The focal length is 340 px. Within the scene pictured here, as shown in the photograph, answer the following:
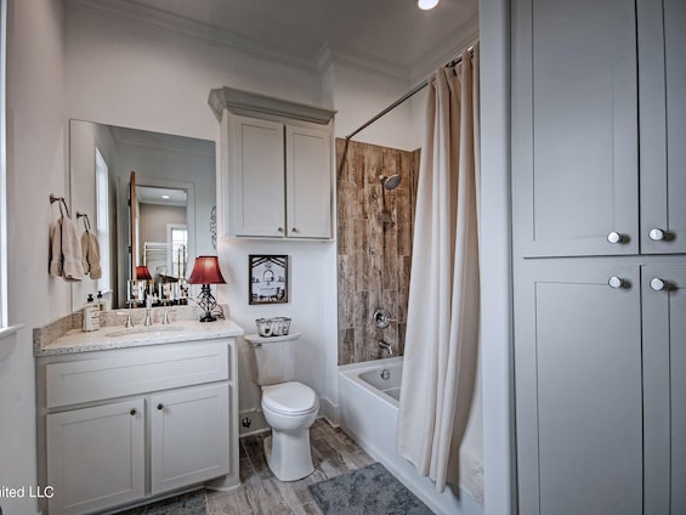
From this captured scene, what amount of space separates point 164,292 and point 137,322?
0.25 metres

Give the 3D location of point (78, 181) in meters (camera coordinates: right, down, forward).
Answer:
(-1.59, -0.46, 2.00)

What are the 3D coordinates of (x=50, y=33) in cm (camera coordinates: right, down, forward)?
(-157, -120, 178)

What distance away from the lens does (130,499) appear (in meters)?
1.69

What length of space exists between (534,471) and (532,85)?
4.14ft

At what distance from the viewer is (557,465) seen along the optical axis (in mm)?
1054

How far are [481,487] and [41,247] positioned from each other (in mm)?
2305

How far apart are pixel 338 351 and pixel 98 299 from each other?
1681 millimetres

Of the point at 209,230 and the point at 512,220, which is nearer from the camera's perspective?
the point at 512,220

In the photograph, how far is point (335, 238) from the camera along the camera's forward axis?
2.67 m

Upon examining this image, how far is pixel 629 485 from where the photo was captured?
0.91m

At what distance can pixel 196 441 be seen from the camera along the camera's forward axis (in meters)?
1.82

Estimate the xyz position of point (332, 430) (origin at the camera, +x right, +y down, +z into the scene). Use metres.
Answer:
(-0.09, 1.34, 2.61)

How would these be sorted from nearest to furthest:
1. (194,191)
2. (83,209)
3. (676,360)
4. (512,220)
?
1. (676,360)
2. (512,220)
3. (83,209)
4. (194,191)

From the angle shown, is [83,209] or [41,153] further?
[83,209]

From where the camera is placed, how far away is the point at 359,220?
9.09ft

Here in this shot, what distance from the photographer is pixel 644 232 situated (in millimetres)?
879

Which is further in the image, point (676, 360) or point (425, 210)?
point (425, 210)

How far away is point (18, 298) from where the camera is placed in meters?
1.34

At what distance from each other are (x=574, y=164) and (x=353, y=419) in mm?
2152

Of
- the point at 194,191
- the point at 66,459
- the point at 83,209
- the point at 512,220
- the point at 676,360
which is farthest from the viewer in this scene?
the point at 194,191

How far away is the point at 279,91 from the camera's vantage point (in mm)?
2734

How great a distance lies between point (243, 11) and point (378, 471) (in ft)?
10.2
